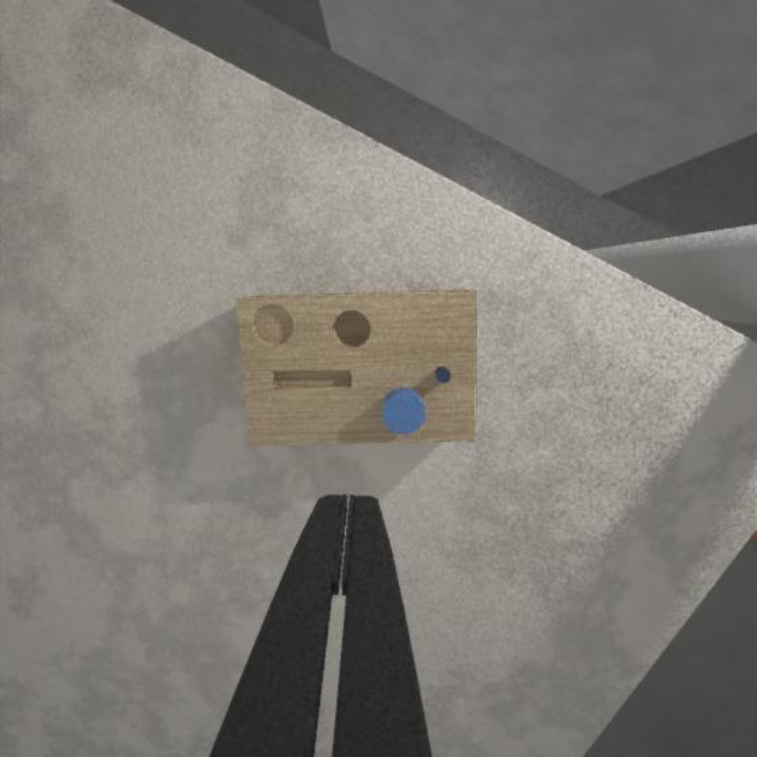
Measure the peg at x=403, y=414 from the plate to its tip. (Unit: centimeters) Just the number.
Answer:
1.8
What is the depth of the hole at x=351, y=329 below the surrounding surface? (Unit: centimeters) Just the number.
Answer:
1.4
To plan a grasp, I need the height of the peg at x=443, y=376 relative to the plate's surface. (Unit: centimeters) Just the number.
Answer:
1.0
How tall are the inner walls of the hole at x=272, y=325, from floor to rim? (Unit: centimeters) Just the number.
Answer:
0.5
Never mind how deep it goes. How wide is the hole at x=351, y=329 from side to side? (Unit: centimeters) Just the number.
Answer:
2.7
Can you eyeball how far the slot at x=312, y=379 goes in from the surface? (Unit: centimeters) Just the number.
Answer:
0.8
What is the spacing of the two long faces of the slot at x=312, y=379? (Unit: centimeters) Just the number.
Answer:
1.4
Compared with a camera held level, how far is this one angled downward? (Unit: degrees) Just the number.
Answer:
77
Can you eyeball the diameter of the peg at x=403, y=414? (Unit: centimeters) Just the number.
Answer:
3.0
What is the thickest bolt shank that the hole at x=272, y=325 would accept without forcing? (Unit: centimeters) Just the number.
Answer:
3.0
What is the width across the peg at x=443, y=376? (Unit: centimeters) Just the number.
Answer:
1.0
